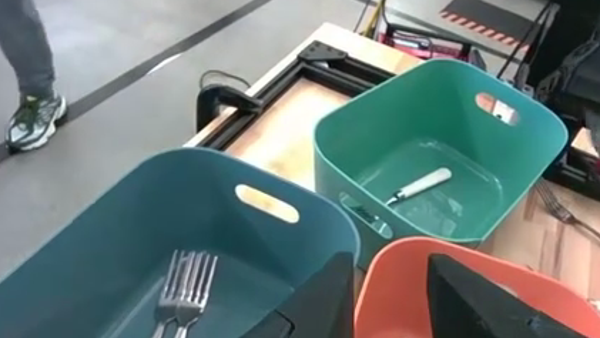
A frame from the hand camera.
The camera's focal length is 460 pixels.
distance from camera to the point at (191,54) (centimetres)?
225.7 cm
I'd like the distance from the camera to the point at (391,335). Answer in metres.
0.406 m
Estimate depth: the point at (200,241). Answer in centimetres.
44.3 cm
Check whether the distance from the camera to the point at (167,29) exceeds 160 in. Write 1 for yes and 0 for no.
0
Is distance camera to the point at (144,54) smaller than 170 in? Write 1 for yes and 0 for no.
1
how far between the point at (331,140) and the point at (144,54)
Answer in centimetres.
195.0 cm
